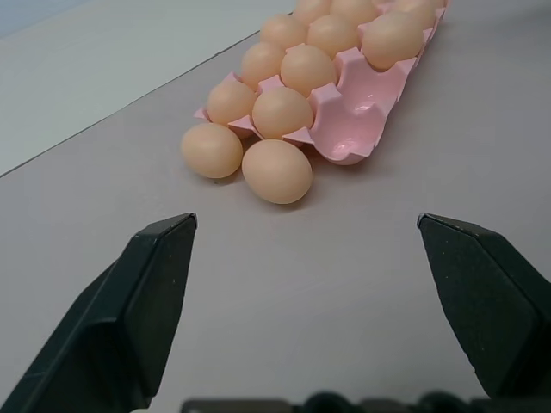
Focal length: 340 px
<question>Is pixel column 21, row 120 out past 20cm from the camera?</question>
<answer>Yes</answer>
<question>Estimate the distance that separates pixel column 392, row 197 and pixel column 15, row 102.</question>
<answer>42.5cm</answer>
<question>Which has more distance from the camera: pixel column 65, row 190 or pixel column 392, row 197?</question>
<answer>Pixel column 65, row 190</answer>
<question>In terms of depth, which comes first from the camera: pixel column 47, row 26 or pixel column 387, row 169?</question>
<answer>Pixel column 387, row 169</answer>
